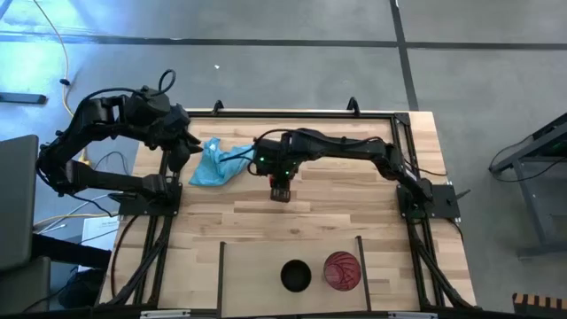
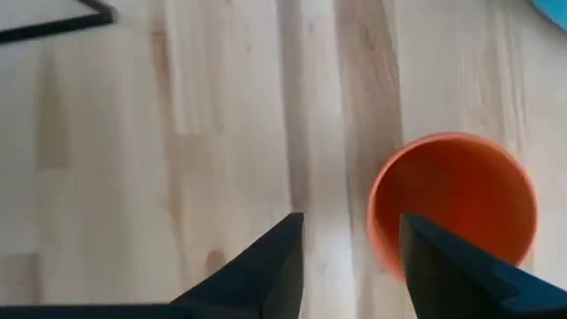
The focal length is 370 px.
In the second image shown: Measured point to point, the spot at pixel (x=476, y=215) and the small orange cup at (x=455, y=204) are three centimetres apart.
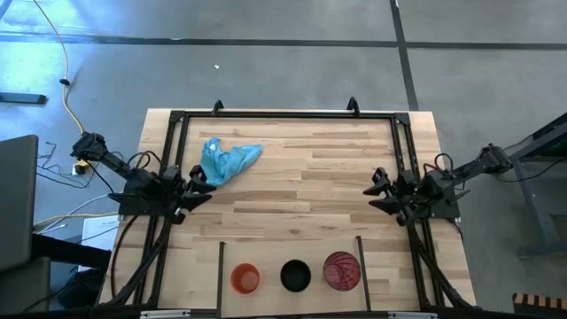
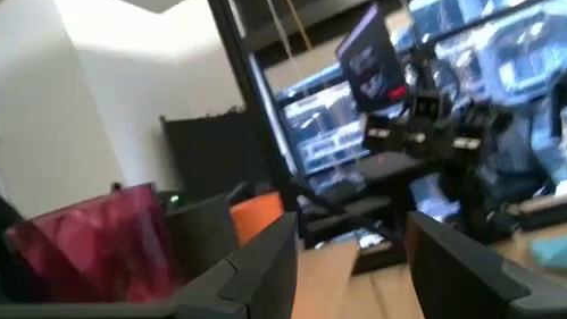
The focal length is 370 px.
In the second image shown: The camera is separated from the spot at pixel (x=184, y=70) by thirty centimetres.
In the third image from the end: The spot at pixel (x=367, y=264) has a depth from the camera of twenty-eight centimetres.
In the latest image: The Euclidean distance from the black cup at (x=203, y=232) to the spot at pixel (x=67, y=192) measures three hundred thirty-five centimetres.
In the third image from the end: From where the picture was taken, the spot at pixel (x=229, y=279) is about seven centimetres away.
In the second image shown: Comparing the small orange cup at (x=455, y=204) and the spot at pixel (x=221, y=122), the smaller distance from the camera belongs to the small orange cup at (x=455, y=204).
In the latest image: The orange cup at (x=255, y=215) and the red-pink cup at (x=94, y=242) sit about twenty-two centimetres from each other.
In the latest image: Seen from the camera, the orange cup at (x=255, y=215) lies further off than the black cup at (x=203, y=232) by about twelve centimetres.
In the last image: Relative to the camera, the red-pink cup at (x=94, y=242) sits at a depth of twenty-five centimetres.
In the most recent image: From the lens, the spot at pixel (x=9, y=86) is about three hundred thirty-one centimetres away.
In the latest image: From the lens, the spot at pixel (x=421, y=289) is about nine centimetres away.
